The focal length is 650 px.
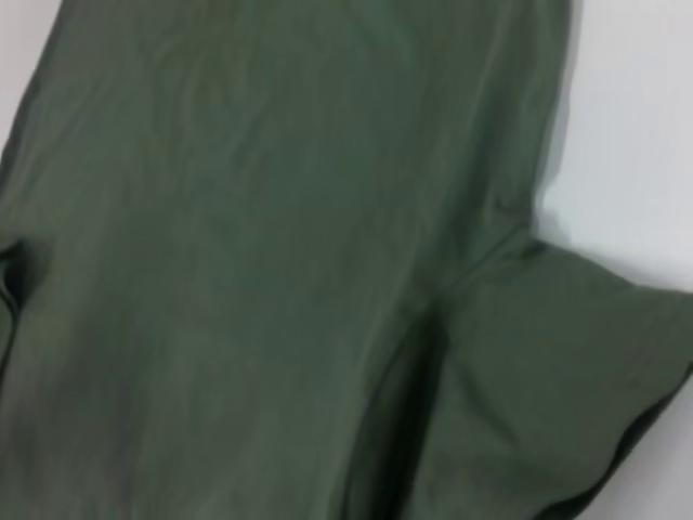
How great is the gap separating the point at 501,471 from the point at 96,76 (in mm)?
475

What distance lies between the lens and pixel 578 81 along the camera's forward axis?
0.966 ft

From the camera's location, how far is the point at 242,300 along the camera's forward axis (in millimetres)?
366

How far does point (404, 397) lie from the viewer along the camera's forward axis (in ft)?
0.939

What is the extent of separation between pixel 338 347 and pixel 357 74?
6.30 inches

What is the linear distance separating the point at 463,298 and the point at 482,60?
0.396 feet

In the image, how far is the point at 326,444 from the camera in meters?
0.301

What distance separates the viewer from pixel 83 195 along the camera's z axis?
0.505 metres

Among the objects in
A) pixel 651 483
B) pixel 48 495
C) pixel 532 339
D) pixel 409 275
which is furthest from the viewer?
pixel 48 495

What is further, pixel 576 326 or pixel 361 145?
pixel 361 145

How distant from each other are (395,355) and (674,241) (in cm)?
12.2

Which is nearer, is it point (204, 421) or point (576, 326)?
point (576, 326)

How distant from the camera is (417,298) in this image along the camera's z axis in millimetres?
298

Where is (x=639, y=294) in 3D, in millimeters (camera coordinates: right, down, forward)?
(107, 12, 246)

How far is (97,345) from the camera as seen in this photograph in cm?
42.9

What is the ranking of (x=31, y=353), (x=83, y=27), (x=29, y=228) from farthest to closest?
(x=83, y=27)
(x=29, y=228)
(x=31, y=353)

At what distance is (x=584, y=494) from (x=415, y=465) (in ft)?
0.226

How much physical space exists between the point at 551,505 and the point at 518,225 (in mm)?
111

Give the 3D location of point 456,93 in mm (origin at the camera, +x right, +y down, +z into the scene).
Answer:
(51, -83, 325)

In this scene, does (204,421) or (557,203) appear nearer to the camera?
(557,203)

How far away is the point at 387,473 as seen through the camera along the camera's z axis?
0.280 m

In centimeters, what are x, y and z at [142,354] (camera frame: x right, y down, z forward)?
(-12.7, 5.6, 39.9)

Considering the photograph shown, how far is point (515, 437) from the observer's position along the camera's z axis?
0.253m
